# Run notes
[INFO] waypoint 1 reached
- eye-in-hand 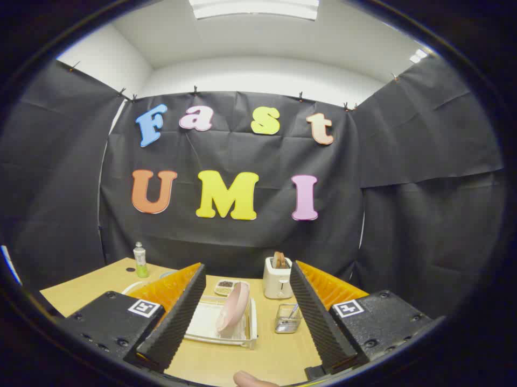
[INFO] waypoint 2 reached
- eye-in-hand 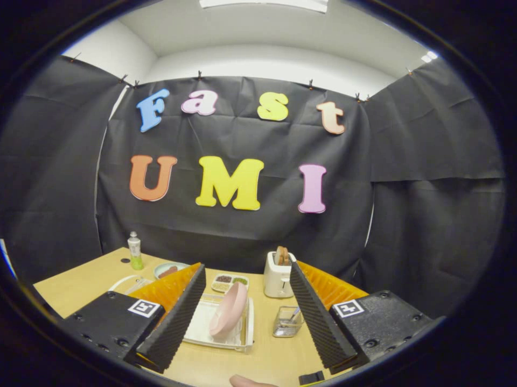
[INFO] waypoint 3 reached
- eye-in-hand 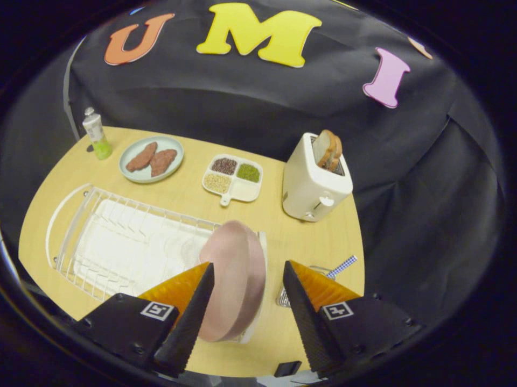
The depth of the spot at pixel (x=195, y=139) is 63.3 centimeters.
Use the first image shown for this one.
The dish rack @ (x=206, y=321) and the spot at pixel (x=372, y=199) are 112.3 centimeters apart.
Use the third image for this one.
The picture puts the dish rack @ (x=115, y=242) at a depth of 28.4 centimeters.
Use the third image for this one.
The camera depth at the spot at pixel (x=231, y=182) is 48.1 centimeters.
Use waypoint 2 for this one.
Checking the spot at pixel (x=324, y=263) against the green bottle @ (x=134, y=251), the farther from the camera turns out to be the spot at pixel (x=324, y=263).
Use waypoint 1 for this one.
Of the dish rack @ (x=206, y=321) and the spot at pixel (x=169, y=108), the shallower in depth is the dish rack @ (x=206, y=321).
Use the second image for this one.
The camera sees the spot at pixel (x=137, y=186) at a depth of 83.2 centimeters.
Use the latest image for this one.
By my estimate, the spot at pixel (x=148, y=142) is 48.6 centimeters from the camera.
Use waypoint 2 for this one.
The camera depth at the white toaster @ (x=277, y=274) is 57.2 centimeters.
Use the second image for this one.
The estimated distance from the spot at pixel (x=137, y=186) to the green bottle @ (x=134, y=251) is 45.4 centimeters.
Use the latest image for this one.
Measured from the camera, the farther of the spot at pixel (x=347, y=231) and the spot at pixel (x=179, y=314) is the spot at pixel (x=347, y=231).
